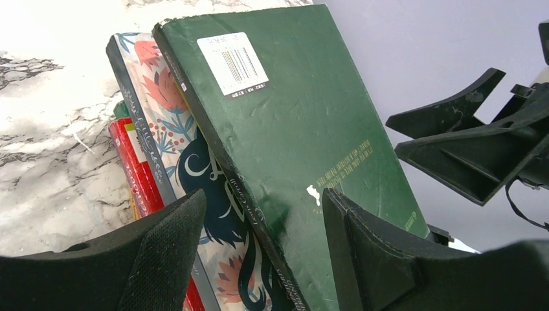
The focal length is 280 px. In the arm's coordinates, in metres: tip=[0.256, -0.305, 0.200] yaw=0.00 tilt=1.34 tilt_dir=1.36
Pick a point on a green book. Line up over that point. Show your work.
Green book: at (261, 65)
Spot straight below the gripper: (263, 193)
Gap right in the picture: about -0.009 m
Gap up in the picture: about 0.076 m
Picture right, in the arm's axes = (cos(yaw), sin(yaw)) = (cos(0.00), sin(0.00)) = (1.000, 0.000)
Picture up, in the arm's axes = (-sin(yaw), cos(yaw)) = (0.000, 1.000)
Move = gap right * picture right + gap up * picture up = -0.009 * (1.000, 0.000) + 0.076 * (0.000, 1.000) = (-0.009, 0.076) m
Target = tip + move = (0.256, -0.305) + (-0.009, 0.076) = (0.247, -0.229) m
Length of the move = sqrt((-0.009)^2 + 0.076^2) = 0.077 m
Already lined up (within 0.02 m)? 0.077 >= 0.02, so no
